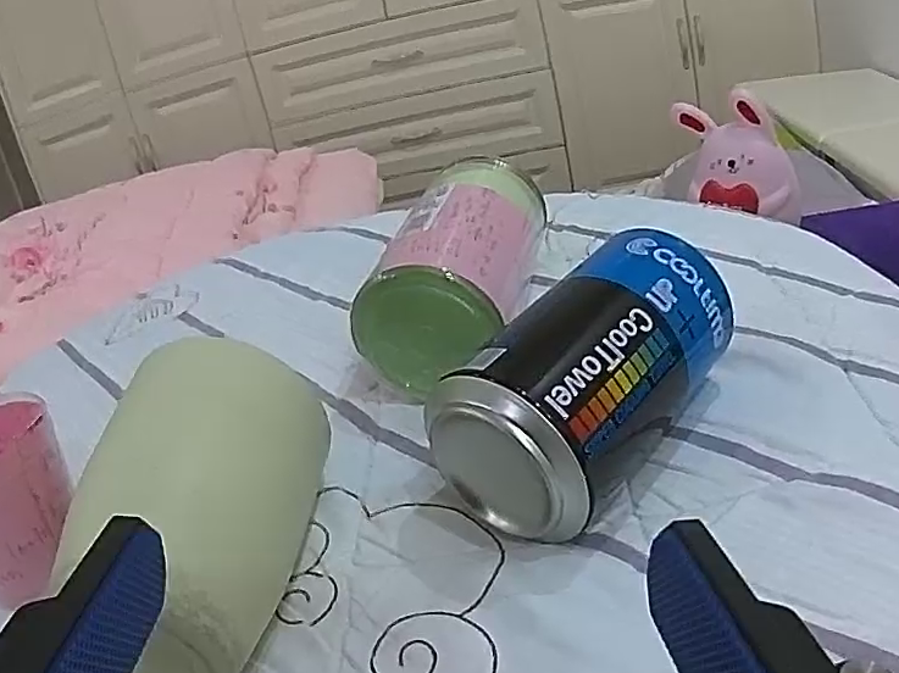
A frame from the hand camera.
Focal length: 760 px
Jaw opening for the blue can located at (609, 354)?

2.1 in

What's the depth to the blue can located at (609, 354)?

8.9 in

